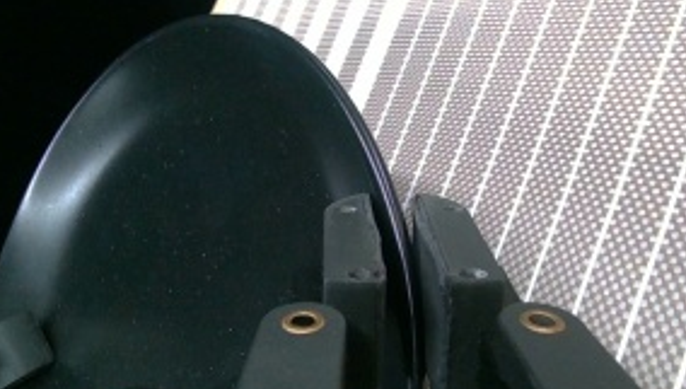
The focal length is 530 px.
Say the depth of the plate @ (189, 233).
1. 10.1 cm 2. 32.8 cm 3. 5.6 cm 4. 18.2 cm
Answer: 4. 18.2 cm
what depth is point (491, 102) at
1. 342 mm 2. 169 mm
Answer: 2. 169 mm
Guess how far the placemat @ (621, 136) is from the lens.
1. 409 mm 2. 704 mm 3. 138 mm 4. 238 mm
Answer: 3. 138 mm
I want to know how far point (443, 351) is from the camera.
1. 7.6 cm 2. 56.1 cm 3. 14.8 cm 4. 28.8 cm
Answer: 1. 7.6 cm
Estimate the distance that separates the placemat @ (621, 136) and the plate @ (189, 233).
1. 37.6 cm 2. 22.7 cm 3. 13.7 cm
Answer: 3. 13.7 cm
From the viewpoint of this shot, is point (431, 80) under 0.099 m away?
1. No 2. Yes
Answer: 1. No
